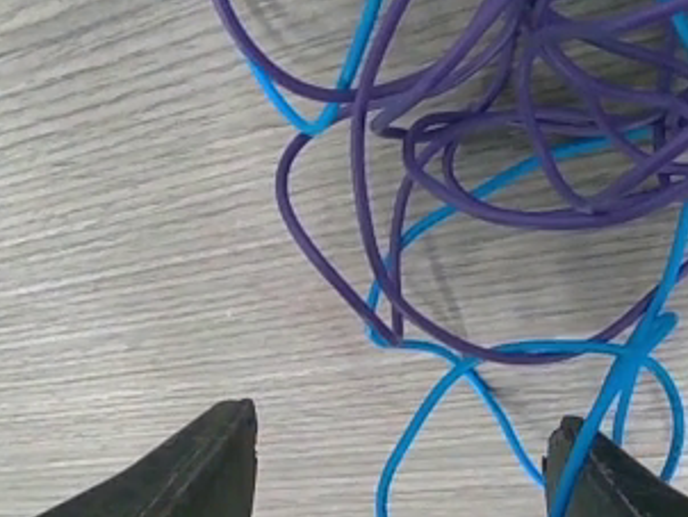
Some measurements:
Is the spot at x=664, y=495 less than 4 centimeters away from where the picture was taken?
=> No
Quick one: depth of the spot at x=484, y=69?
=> Approximately 14 centimeters
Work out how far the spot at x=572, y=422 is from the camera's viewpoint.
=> Approximately 13 centimeters
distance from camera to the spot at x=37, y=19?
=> Approximately 17 centimeters
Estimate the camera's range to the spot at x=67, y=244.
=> Approximately 20 centimeters
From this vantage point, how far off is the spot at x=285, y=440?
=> Approximately 21 centimeters
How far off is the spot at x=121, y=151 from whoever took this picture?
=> Approximately 18 centimeters
